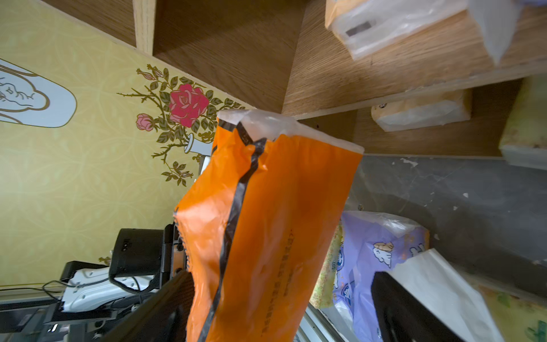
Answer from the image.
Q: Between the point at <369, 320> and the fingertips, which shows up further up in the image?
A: the fingertips
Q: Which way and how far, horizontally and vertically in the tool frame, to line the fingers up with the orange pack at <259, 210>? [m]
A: 0.009 to the left; 0.036 up
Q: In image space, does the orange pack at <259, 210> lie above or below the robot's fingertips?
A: above
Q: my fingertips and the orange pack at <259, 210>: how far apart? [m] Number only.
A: 0.037
